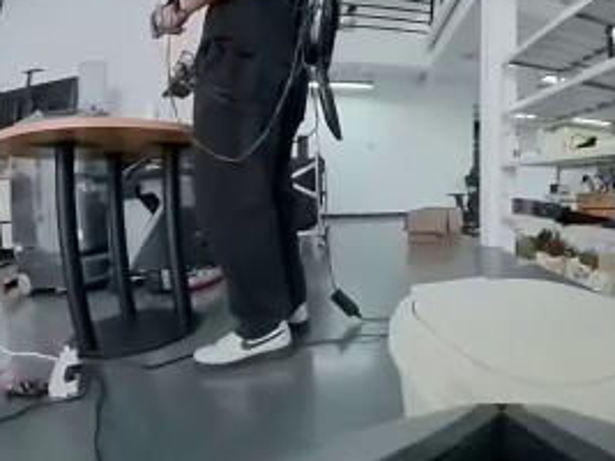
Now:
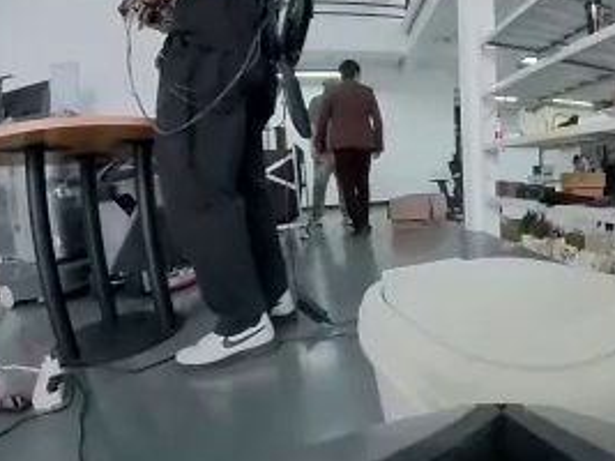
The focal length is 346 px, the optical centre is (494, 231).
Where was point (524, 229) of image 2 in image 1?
[538, 246]
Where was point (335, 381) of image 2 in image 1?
[344, 387]
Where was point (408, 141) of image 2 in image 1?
[427, 155]
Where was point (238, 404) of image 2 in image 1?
[253, 405]
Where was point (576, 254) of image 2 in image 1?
[590, 274]
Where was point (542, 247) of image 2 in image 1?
[556, 265]
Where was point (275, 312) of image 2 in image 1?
[293, 318]
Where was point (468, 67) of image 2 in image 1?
[490, 85]
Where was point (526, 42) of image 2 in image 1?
[547, 62]
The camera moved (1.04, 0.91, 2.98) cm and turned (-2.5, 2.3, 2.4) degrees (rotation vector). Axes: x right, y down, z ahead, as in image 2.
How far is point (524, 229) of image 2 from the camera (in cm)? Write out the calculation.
Match in image 1: (538, 246)
Lens distortion: small
With the camera's turn undone = (538, 246) rotated by (2.5, -2.3, -2.4) degrees = (524, 229)
Parallax in x = 524 − 524 = 0 px, too small to triangulate
Estimated depth ≈ 286.4 cm
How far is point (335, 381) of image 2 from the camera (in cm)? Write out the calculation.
Match in image 1: (344, 387)
Lens distortion: too large to triangulate
Estimated depth ≈ 83.1 cm
